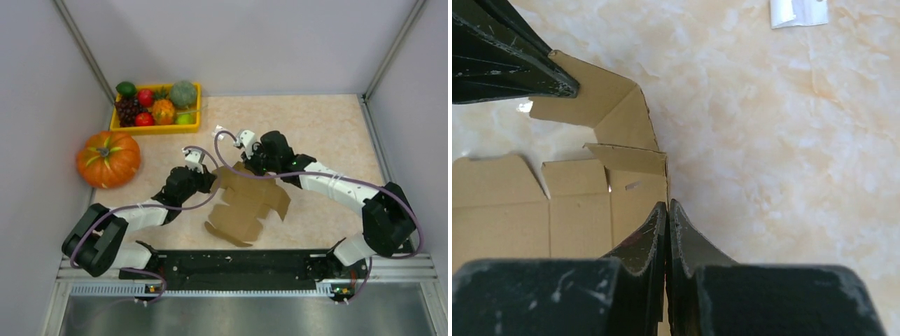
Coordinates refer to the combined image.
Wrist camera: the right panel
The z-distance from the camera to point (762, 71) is 28.7 cm.
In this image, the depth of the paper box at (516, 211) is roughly 25.9 cm.
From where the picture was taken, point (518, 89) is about 17.6 cm away.
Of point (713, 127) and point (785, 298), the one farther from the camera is point (713, 127).
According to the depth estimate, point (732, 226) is 27.4 cm from the camera.
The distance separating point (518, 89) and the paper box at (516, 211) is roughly 13.3 cm.
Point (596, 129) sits 25.9 cm from the camera.
